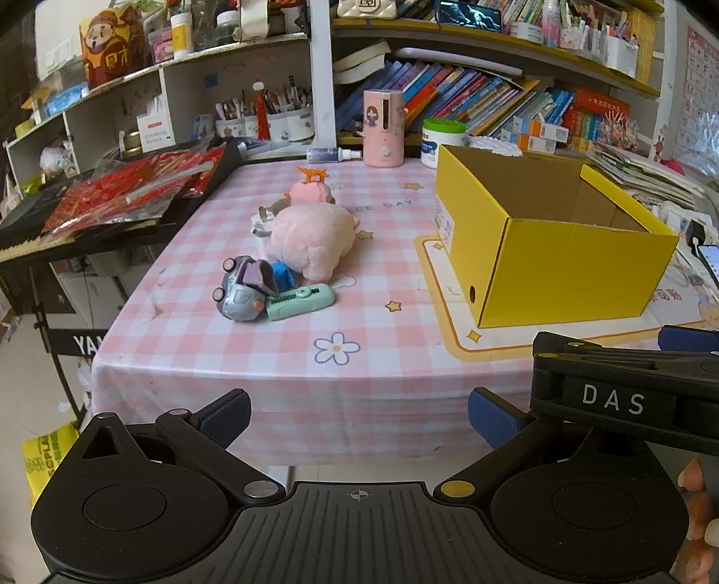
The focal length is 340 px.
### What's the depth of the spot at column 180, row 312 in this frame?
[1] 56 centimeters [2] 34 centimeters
[2]

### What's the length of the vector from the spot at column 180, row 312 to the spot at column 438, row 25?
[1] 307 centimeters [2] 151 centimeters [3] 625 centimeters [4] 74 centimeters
[4]

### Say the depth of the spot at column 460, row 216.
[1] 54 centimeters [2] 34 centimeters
[2]

